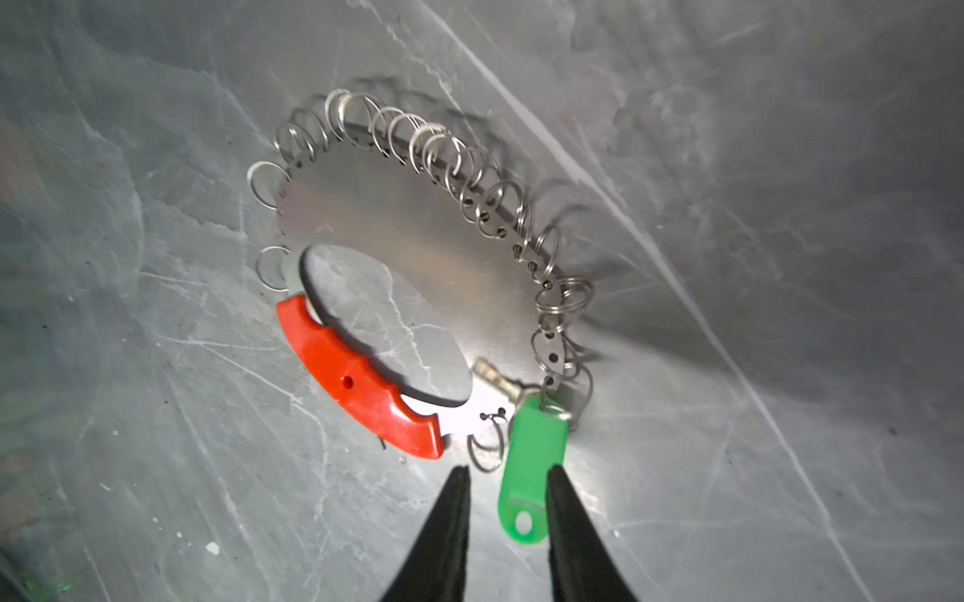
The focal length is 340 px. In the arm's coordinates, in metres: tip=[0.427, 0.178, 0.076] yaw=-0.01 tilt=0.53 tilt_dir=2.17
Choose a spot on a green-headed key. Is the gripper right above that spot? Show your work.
Green-headed key: pixel (533, 457)
Where the gripper would land: (535, 419)
Gap right in the picture: about 0.000 m
Gap up in the picture: about -0.010 m
Picture right, in the arm's axes = (cos(yaw), sin(yaw)) = (cos(-0.01), sin(-0.01)) = (1.000, -0.010)
Picture up, in the arm's axes = (-sin(yaw), cos(yaw)) = (0.010, 1.000)
Move = gap right * picture right + gap up * picture up = 0.000 * (1.000, -0.010) + (-0.010) * (0.010, 1.000) = (0.000, -0.010) m
New position = tip + move = (0.427, 0.178) + (0.000, -0.010) = (0.427, 0.168) m
Length of the move = sqrt(0.000^2 + (-0.010)^2) = 0.010 m
Lined up (within 0.02 m)? 0.010 < 0.02, so yes
